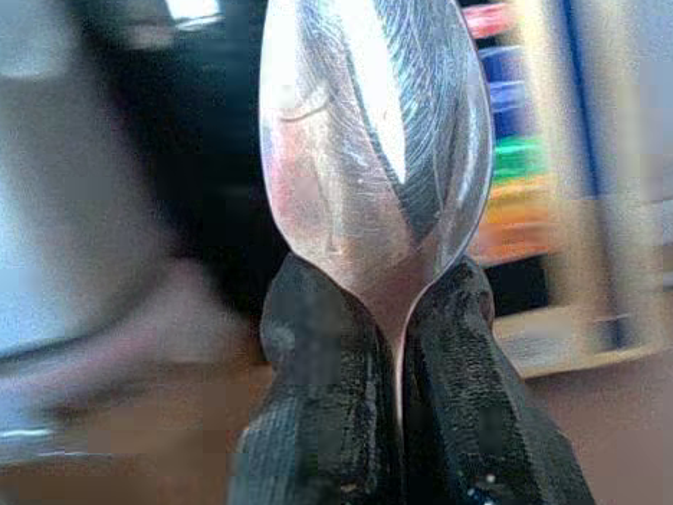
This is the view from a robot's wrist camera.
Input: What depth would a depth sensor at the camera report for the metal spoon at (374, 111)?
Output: 0.10 m
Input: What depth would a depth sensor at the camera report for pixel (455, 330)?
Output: 0.07 m
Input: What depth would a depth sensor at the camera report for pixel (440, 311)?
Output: 0.08 m
